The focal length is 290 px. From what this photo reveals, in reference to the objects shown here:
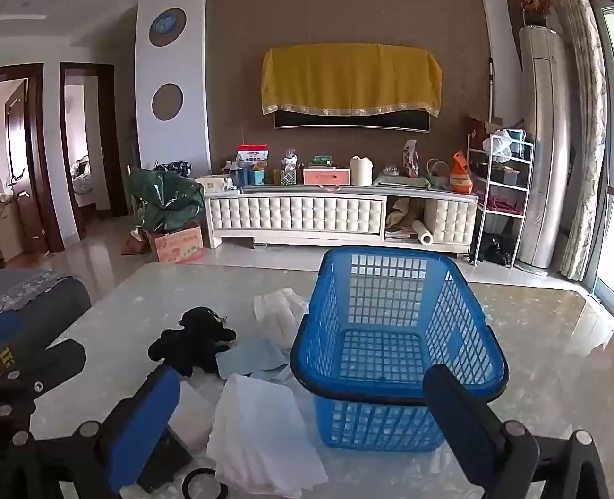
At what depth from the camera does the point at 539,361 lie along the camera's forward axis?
0.977 ft

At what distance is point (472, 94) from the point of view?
1463 millimetres

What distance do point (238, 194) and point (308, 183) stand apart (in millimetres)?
413

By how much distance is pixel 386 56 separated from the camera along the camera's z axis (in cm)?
144.0

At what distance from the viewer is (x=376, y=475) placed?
193mm

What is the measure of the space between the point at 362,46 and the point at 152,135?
1626 mm

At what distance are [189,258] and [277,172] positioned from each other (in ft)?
2.393

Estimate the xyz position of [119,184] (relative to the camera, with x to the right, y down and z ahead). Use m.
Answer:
(-2.181, -0.822, 2.832)

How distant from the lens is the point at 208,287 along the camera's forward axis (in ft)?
1.716

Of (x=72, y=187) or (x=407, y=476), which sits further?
(x=72, y=187)

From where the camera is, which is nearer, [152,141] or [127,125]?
[152,141]

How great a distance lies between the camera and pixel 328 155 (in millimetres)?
1787

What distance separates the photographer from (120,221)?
9.020 feet

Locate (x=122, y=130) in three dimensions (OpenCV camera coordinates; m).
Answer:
(-2.021, -1.392, 2.560)

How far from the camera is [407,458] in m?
0.205

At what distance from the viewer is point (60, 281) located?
2.070 ft

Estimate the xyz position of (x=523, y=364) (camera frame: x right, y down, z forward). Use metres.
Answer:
(0.305, 0.150, 0.298)

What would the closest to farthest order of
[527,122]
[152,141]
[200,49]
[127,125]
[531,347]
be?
[531,347] < [527,122] < [200,49] < [152,141] < [127,125]

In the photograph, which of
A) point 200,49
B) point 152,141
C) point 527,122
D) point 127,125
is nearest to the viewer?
point 527,122

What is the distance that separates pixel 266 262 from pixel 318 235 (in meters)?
0.337

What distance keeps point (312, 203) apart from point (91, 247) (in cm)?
200.1

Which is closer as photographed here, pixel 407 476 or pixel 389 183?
pixel 407 476

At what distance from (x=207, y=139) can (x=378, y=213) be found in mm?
1285
